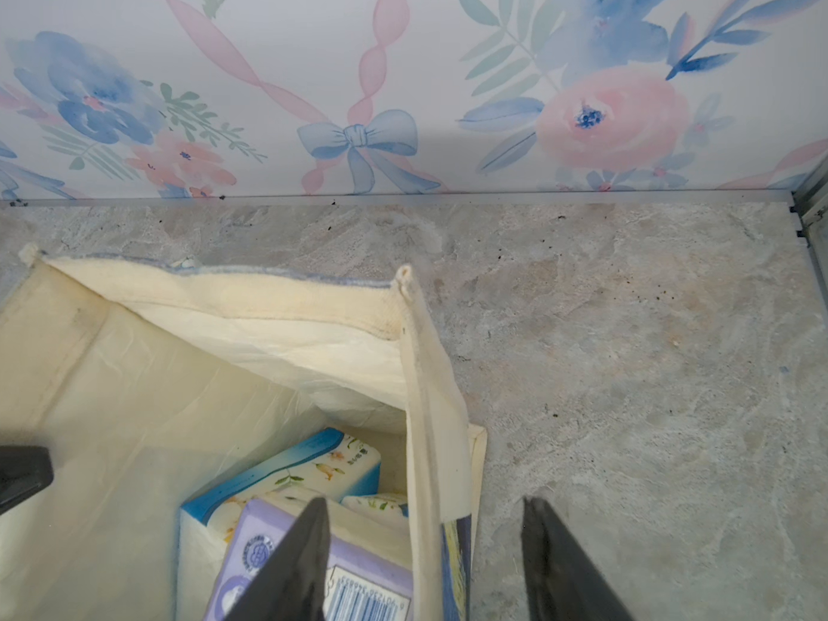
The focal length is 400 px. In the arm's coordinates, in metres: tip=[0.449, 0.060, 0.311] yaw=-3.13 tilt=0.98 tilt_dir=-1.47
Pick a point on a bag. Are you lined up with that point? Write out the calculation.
Bag: at (167, 374)
Where the gripper would land, going straight down: (438, 520)
Error right in the picture ≈ -0.147 m
Error up in the picture ≈ 0.061 m
Picture right, in the arm's axes = (cos(yaw), sin(yaw)) = (cos(-3.13), sin(-3.13)) = (-1.000, -0.012)
Picture up, in the arm's axes = (-sin(yaw), cos(yaw)) = (0.012, -1.000)
Move = error right × picture right + error up × picture up = -0.147 × (-1.000, -0.012) + 0.061 × (0.012, -1.000) = (0.148, -0.059) m
Goal = tip + move = (0.449, 0.060) + (0.148, -0.059) = (0.597, 0.001) m
Distance to move = √(0.148² + (-0.059)²) = 0.159 m
Lined up (within 0.02 m)? 0.159 ≥ 0.02, so no
